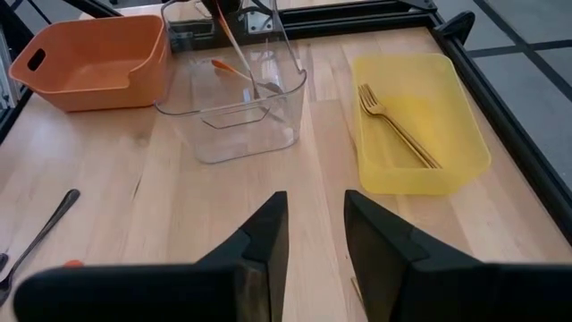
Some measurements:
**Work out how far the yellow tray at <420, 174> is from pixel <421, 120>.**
5.4 inches.

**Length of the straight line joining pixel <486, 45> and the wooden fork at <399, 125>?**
73.7 inches.

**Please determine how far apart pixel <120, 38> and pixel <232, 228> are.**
15.7 inches.

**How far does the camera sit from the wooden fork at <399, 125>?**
15.2 inches.

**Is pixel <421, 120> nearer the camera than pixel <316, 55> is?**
Yep.

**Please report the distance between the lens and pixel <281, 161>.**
15.0 inches.

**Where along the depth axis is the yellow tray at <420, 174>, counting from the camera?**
11.7 inches.

